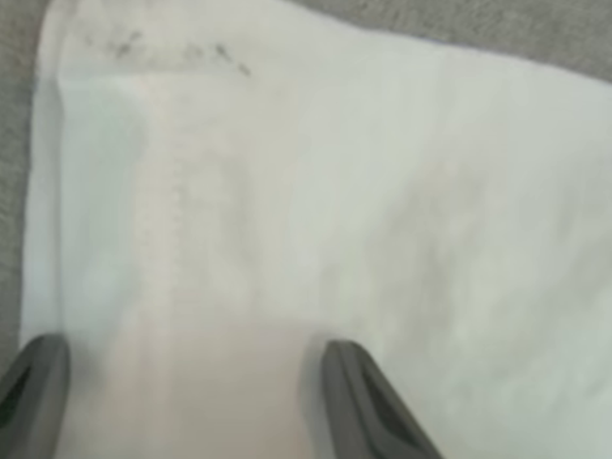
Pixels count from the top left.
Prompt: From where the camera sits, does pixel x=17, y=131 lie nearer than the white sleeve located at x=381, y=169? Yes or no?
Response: yes

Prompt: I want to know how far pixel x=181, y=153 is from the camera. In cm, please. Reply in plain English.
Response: From the lens, pixel x=181, y=153 is about 10.5 centimeters away.

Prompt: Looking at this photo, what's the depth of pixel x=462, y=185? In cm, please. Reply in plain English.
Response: Looking through the camera, pixel x=462, y=185 is about 12.5 centimeters away.

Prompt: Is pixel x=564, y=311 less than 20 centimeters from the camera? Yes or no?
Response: yes

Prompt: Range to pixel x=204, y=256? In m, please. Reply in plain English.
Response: Looking through the camera, pixel x=204, y=256 is about 0.107 meters away.

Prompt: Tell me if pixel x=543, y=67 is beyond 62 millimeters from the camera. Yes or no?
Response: yes

